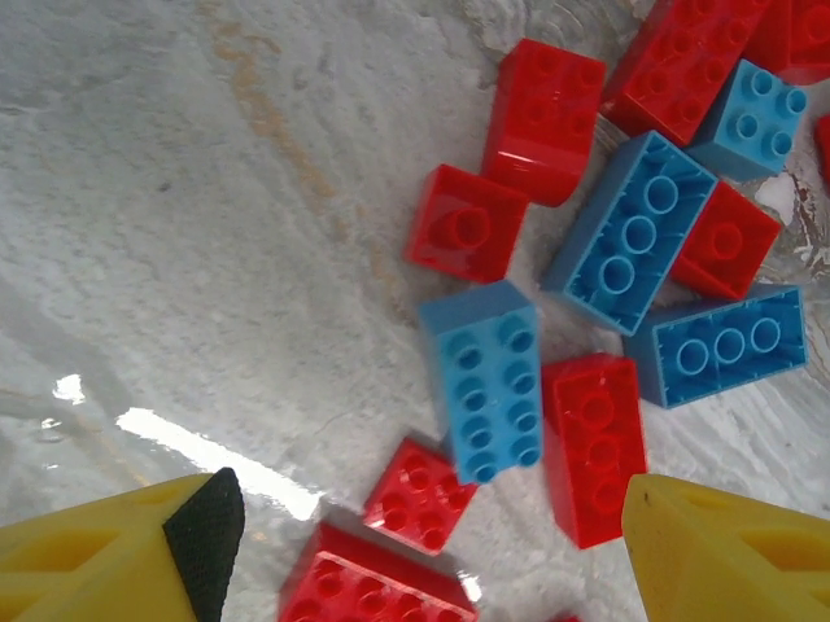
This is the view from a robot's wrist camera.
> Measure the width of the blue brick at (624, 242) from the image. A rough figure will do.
4 cm
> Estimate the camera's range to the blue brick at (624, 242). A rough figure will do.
17 cm
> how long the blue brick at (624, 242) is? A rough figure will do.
6 cm
